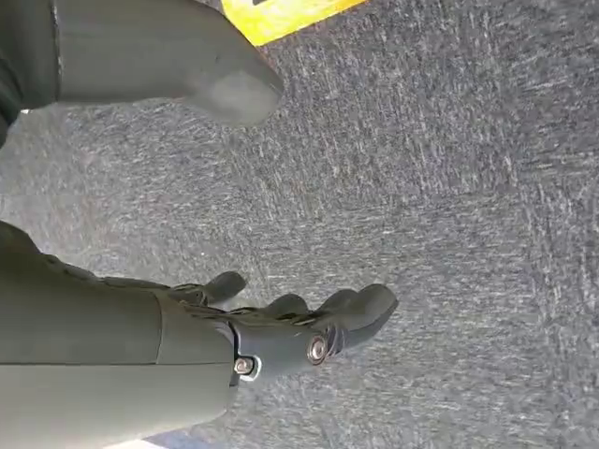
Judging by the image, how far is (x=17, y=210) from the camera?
4.532 ft

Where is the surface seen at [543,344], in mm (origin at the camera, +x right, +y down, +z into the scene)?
(396, 196, 669)

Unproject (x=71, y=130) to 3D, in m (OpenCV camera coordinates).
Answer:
(-0.615, -0.254, 1.063)

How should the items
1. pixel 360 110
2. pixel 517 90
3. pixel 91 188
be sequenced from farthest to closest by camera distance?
pixel 91 188
pixel 360 110
pixel 517 90

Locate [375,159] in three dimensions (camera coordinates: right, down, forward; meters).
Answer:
(0.127, -0.109, 0.687)

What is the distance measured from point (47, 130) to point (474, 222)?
1.134 metres

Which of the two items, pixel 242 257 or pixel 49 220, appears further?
pixel 49 220

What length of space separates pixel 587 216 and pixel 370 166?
1.041 ft

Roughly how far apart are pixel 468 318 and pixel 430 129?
0.335 metres

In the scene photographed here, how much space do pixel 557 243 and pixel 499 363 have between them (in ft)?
0.805

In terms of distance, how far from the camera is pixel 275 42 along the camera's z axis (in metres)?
0.697

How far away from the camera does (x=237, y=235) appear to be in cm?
90.9

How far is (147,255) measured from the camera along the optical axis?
1.105 m

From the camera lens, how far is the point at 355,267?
2.584 feet

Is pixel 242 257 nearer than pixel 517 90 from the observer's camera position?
No

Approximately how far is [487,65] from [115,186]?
90.6cm

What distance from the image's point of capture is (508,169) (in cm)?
59.7

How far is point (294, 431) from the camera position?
3.532ft

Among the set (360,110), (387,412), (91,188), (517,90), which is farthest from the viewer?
(91,188)

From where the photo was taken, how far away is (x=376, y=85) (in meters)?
0.641

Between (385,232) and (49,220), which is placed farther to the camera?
(49,220)

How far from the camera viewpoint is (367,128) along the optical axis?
674mm

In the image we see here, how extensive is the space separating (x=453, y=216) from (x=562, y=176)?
157 millimetres
